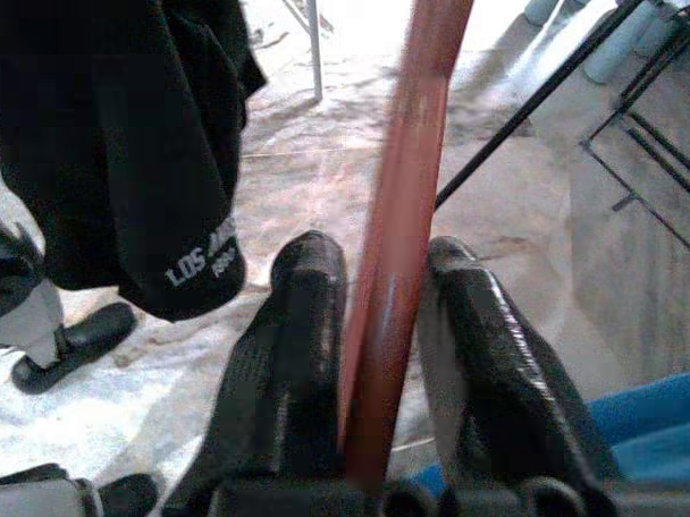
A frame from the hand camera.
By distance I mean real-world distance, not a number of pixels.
how far apart the spot at pixel x=336, y=104 and the spot at pixel x=665, y=251 Approximately 81.1 centimeters.
Compute the depth of the spot at pixel x=116, y=325 in camera coordinates. The depth is 73.7 centimeters.
I want to know how far the spot at pixel x=665, y=251 is from the camera. Around 102.1 centimeters.
distance from camera to the spot at pixel x=631, y=226? 103.1 centimeters from the camera.
Roughly how far is the spot at pixel x=631, y=226 from the spot at pixel x=415, y=185 in the actual scene? About 113.8 centimeters.
Do you think the spot at pixel x=415, y=185 or the spot at pixel x=611, y=244 is closer to the camera? It's the spot at pixel x=415, y=185.
